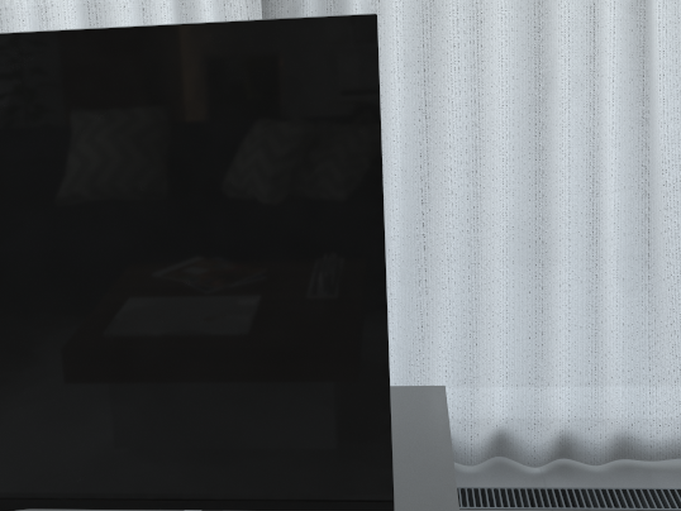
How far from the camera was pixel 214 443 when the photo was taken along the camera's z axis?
1.61 metres

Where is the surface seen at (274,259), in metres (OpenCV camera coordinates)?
(-0.09, 0.01, 1.53)

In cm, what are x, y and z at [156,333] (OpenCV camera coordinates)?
(-26, 11, 157)

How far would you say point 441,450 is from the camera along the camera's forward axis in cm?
200

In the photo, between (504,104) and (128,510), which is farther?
(504,104)

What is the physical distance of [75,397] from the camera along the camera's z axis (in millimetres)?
1602

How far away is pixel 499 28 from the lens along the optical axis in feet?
9.08

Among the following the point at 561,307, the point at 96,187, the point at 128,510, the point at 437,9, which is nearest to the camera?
the point at 96,187

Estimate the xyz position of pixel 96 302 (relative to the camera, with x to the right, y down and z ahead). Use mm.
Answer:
(-344, 67, 1561)

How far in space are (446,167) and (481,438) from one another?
2.40ft

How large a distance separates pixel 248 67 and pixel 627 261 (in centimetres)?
167

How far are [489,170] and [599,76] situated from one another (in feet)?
1.14

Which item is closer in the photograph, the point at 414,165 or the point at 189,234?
the point at 189,234

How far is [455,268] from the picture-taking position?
9.58ft

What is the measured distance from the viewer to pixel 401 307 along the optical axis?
296cm

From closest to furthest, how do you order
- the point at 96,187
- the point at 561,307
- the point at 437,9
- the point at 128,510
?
the point at 96,187 < the point at 128,510 < the point at 437,9 < the point at 561,307

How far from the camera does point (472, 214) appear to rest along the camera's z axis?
9.34 ft

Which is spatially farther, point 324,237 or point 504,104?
point 504,104

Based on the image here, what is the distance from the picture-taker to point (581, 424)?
3005 millimetres

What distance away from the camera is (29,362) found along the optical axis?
1.59m

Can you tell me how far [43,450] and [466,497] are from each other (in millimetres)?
1494

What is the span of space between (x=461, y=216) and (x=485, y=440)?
612mm

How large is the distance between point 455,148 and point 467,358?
0.55 metres
